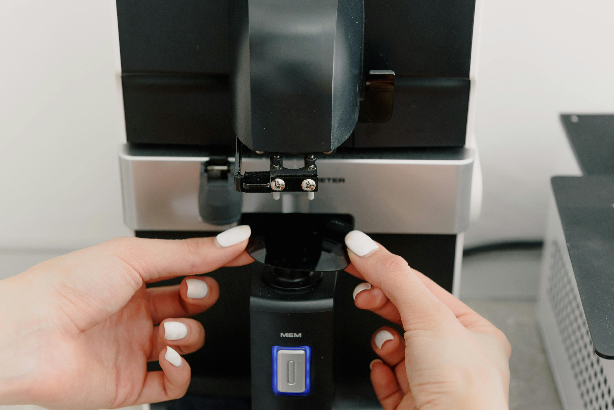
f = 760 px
### Need the farther of the silver metal panel at (337,191) and the black bracket at (276,175) from the camera.
the silver metal panel

### I need to know which is larger in reality, the silver metal panel at (337,191) or the black bracket at (276,175).
the silver metal panel

